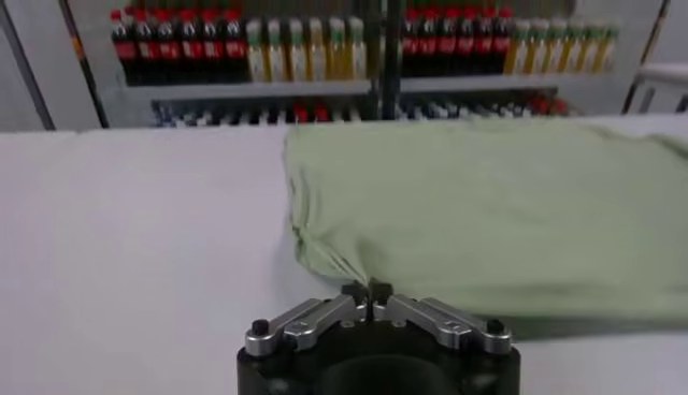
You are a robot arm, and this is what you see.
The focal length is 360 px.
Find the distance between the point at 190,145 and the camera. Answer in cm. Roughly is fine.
Depth: 55 cm.
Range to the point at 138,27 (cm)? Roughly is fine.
I'd estimate 115 cm.
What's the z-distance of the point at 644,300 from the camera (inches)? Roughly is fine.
Close to 11 in.
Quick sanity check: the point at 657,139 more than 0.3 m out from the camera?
yes
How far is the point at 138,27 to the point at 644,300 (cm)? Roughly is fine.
Close to 142 cm.
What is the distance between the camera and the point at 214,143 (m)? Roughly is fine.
Depth: 0.56 m.
